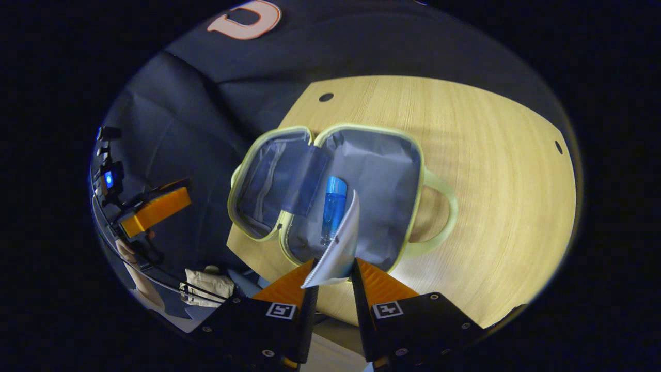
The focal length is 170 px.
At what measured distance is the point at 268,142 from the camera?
1.504ft

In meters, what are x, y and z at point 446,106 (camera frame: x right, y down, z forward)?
(0.305, -0.252, 0.305)

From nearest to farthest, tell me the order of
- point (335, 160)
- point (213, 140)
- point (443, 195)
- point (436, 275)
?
point (436, 275)
point (443, 195)
point (335, 160)
point (213, 140)

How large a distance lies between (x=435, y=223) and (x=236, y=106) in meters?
0.867

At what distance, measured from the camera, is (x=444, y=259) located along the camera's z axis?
22.7 centimetres

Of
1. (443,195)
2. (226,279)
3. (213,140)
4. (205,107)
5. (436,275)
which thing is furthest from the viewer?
(226,279)

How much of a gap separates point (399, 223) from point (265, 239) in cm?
25.2

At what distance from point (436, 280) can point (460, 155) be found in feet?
0.957

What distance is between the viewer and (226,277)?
73.5 cm

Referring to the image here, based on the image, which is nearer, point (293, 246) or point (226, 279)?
point (293, 246)

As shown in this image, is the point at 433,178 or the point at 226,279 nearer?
the point at 433,178

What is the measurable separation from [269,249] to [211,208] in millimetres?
523

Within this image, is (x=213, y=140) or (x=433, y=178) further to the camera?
(x=213, y=140)

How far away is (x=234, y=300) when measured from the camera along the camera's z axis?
2.40 inches

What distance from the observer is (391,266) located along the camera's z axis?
0.215m

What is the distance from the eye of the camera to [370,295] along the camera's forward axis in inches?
3.17

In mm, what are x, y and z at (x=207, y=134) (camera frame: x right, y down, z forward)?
(-550, -284, 549)

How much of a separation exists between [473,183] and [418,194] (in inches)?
6.27

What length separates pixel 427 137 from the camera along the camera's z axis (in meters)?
0.314

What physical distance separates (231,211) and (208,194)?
42.1 centimetres

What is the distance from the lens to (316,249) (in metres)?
0.311

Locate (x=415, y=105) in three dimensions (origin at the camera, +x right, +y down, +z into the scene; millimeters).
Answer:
(226, -260, 347)

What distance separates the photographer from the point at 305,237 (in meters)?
0.324
